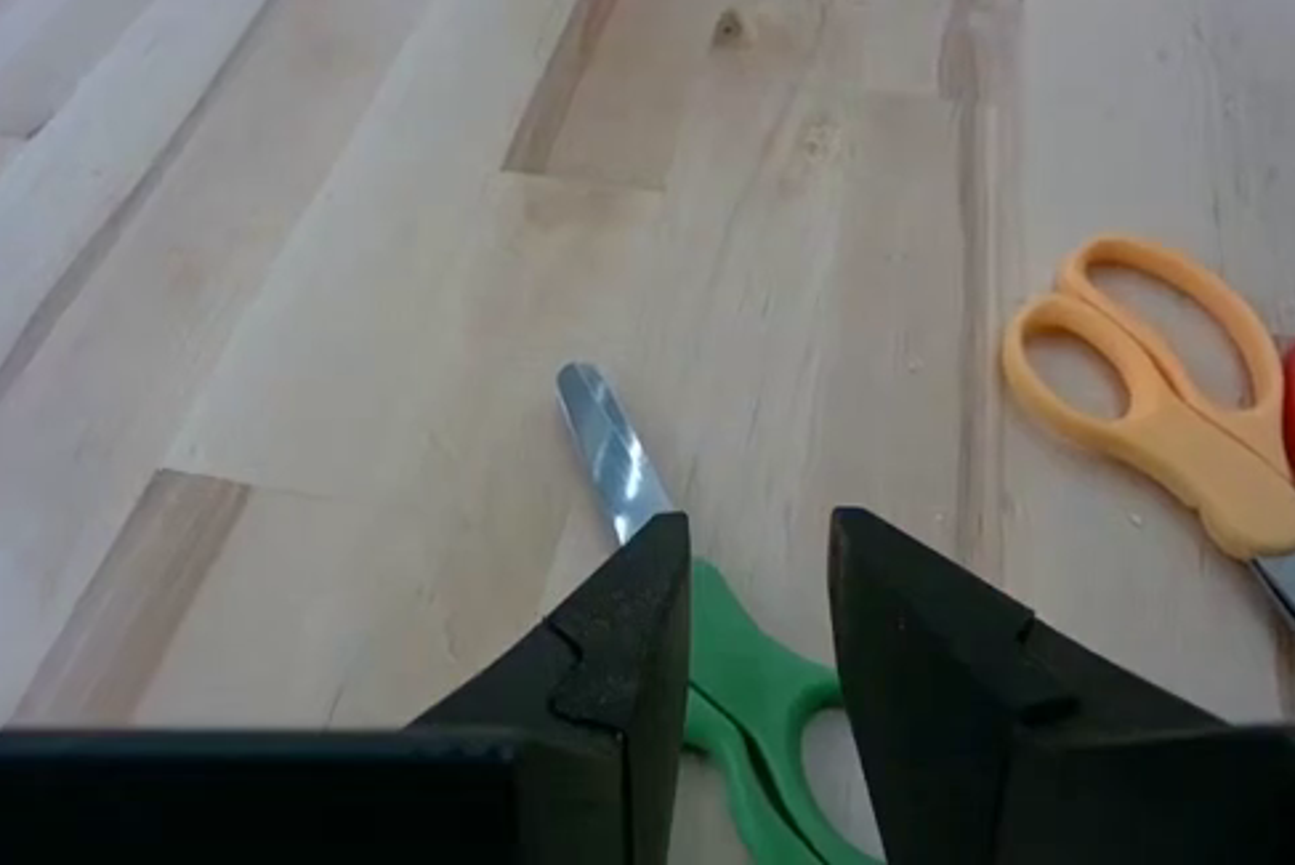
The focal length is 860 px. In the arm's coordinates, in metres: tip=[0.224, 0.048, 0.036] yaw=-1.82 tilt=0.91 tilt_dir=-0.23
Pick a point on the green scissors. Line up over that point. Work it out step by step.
Green scissors: at (727, 680)
Spot straight below the gripper: (749, 653)
Gap right in the image ≈ -0.004 m
Gap up in the image ≈ -0.005 m
Image right, in the arm's axes = (cos(yaw), sin(yaw)) = (cos(-1.82), sin(-1.82)) = (-0.247, -0.969)
Image up, in the arm's axes = (-sin(yaw), cos(yaw)) = (0.969, -0.247)
Move = gap right * image right + gap up * image up = -0.004 * (-0.247, -0.969) + (-0.005) * (0.969, -0.247) = (-0.004, 0.005) m
New position = tip + move = (0.224, 0.048) + (-0.004, 0.005) = (0.220, 0.053) m
Length of the move = sqrt((-0.004)^2 + 0.005^2) = 0.006 m
Lined up to begin with (within 0.02 m)? 0.006 < 0.02, so yes
